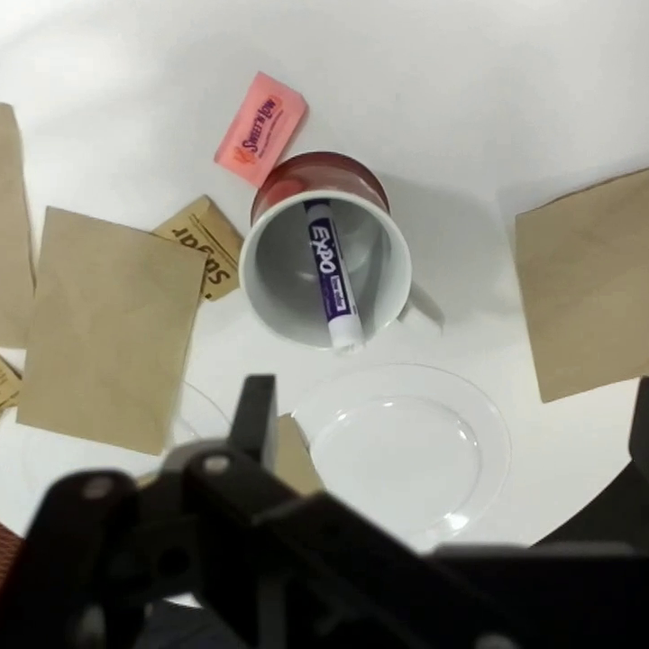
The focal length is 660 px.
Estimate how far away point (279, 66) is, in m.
0.386
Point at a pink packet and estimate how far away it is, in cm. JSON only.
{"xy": [260, 130], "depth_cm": 39.7}
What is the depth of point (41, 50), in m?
0.378
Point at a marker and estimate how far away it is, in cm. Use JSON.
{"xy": [327, 260], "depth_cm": 37.3}
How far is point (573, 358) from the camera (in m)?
0.483
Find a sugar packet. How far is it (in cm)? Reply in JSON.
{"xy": [206, 248], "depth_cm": 43.4}
